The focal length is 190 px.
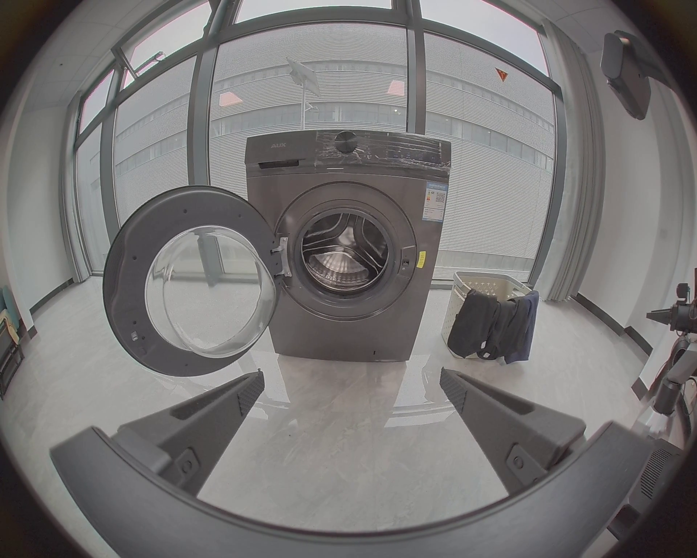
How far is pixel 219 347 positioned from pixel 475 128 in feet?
6.050

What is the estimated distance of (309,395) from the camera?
62.4 cm

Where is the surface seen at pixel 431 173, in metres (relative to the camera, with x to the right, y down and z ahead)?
(0.226, -0.289, 0.449)

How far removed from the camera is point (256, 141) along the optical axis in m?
0.425

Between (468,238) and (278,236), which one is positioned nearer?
(278,236)

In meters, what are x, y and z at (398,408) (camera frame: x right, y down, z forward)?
(0.179, 0.461, 0.578)

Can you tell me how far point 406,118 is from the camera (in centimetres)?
96.0

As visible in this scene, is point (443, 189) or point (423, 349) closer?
point (443, 189)

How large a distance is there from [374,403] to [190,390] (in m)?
0.732

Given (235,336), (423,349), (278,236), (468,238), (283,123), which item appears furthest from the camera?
(468,238)

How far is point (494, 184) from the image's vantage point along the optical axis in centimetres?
113.3

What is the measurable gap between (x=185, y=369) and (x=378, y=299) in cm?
58.6

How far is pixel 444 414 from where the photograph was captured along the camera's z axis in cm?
53.9

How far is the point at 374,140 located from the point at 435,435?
90.4cm

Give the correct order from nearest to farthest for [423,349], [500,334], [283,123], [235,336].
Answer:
[235,336] < [500,334] < [423,349] < [283,123]

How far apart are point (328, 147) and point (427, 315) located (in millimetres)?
1025

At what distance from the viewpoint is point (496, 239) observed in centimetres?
132.2

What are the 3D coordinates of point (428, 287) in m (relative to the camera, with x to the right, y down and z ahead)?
(0.271, 0.028, 0.604)

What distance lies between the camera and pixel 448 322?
857 millimetres

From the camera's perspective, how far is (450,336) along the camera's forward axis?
2.317 feet

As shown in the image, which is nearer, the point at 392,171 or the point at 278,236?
the point at 392,171

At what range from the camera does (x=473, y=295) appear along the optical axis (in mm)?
632

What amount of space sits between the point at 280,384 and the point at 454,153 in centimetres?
168.5
